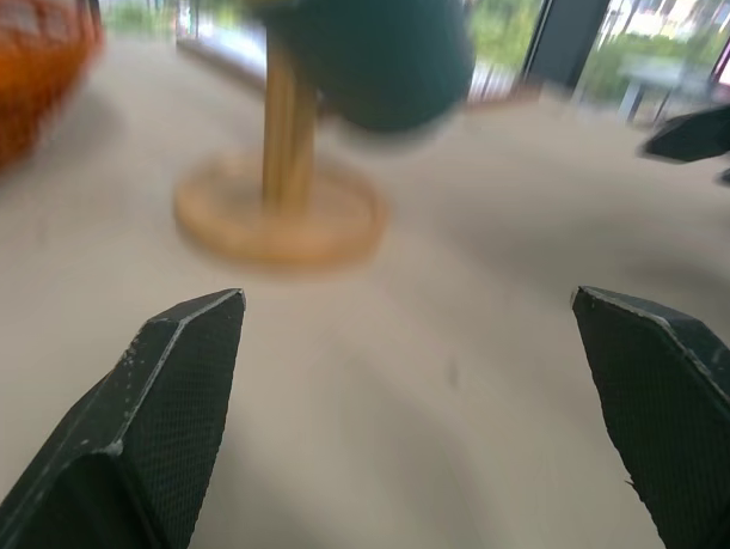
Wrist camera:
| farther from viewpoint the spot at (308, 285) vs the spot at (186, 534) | spot at (308, 285) |
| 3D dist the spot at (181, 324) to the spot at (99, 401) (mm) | 16 |
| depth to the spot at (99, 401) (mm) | 60 |
